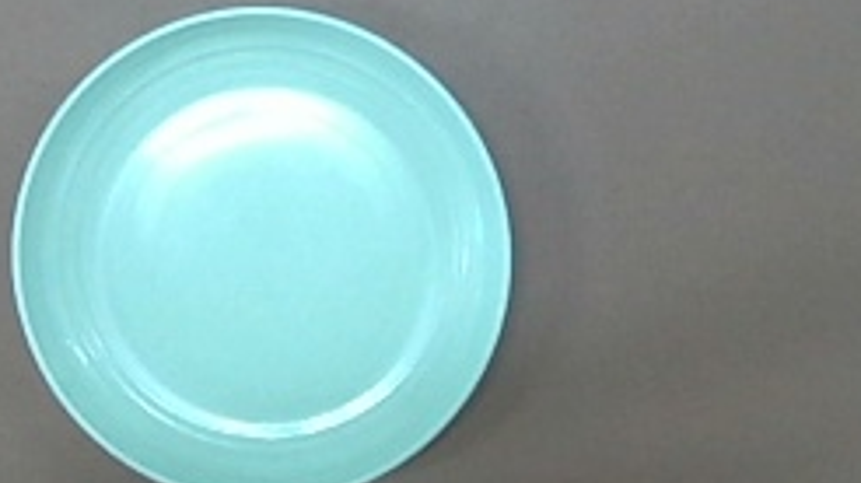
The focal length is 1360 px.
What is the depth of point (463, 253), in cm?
54.4
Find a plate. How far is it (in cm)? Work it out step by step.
Location: (264, 211)
Endpoints: (15, 255), (509, 255)
Size in pixels = 509 - 15 = 494 px
Real size: about 19.6 cm
Distance from the camera = focal length * real size / size in pixels = 1360 * 19.6 / 494 = 54.0 cm
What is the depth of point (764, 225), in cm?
54.9
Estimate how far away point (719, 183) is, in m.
0.55
